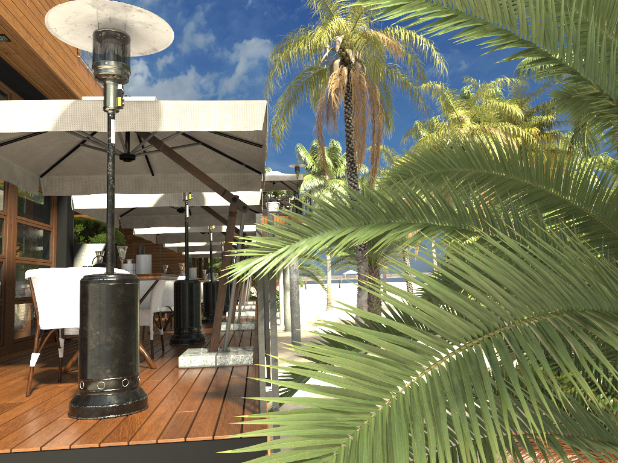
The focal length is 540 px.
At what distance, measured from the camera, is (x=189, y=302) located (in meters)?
6.04

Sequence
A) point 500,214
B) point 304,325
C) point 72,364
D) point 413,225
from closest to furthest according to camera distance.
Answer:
1. point 413,225
2. point 72,364
3. point 500,214
4. point 304,325

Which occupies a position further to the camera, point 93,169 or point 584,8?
point 93,169

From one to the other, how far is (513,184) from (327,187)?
4669 centimetres

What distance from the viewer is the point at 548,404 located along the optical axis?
2020 mm

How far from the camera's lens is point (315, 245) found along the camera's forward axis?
2.38 metres

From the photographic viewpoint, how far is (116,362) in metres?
2.76

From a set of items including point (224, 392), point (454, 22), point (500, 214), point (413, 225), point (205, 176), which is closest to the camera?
point (454, 22)

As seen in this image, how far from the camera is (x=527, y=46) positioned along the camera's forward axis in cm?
206

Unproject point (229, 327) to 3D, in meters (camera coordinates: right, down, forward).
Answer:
(-0.68, 0.90, 4.56)

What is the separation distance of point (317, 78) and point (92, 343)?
60.1ft

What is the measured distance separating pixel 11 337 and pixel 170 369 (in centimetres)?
253

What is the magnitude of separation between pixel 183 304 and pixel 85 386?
10.8ft

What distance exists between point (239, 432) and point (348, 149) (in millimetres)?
16284

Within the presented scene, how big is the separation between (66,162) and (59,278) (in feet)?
8.29

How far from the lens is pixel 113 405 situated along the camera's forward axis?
2.69m

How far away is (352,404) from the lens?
1.07m

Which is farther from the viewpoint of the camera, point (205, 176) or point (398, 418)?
point (205, 176)

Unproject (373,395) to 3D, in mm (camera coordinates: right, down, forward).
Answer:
(131, 352, 1078)

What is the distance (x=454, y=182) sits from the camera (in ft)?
11.6

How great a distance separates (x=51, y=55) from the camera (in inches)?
223

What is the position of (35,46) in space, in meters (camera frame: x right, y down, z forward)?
(-2.68, -1.72, 5.25)
